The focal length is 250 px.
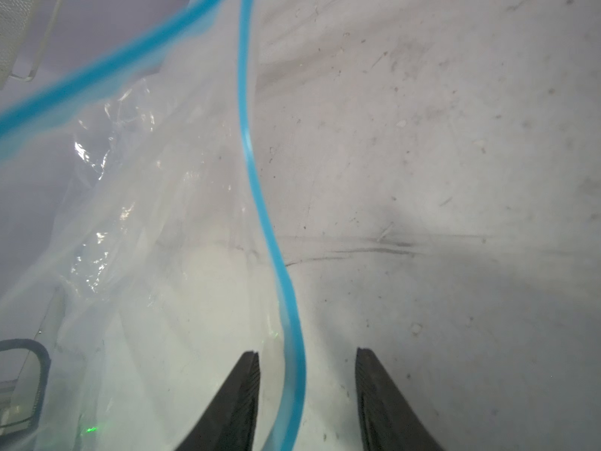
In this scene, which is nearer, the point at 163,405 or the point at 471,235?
the point at 471,235

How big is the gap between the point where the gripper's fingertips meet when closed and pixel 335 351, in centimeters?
2.4

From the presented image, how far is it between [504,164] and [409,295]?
0.056m

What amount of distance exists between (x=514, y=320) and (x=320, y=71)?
15.2cm

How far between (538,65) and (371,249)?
0.087m

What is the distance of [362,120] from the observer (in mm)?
129

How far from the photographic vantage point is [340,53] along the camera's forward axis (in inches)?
5.87

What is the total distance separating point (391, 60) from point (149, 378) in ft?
0.855

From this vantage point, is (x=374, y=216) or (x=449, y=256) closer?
(x=449, y=256)

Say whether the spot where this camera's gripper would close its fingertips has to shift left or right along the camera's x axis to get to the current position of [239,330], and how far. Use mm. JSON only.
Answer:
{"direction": "left", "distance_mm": 37}

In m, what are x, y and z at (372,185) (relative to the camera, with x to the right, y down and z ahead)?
(0.034, -0.018, 0.119)

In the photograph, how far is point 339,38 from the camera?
15.3 centimetres

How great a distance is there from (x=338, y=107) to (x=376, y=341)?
113 millimetres

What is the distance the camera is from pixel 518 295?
0.080m

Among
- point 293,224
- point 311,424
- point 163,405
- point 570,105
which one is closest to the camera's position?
point 570,105

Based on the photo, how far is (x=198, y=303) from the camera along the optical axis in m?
0.183

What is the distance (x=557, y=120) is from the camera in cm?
8.1

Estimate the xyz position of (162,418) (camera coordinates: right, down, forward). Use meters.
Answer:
(-0.097, 0.127, 0.184)

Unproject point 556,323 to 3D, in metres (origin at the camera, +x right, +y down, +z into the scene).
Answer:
(0.075, 0.027, 0.073)

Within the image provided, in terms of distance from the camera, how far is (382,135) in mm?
120

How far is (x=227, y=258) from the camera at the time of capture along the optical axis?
0.569 ft

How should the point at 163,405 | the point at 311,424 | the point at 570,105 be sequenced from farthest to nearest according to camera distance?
the point at 163,405 > the point at 311,424 > the point at 570,105

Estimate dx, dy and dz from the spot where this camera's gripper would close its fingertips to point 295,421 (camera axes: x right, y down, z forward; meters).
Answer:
(-0.003, 0.037, 0.024)

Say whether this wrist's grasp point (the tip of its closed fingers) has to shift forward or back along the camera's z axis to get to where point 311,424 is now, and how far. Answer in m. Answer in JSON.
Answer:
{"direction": "forward", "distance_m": 0.019}

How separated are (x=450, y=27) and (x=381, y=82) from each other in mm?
35

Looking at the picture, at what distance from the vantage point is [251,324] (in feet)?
0.493

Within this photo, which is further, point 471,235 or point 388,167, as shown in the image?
point 388,167
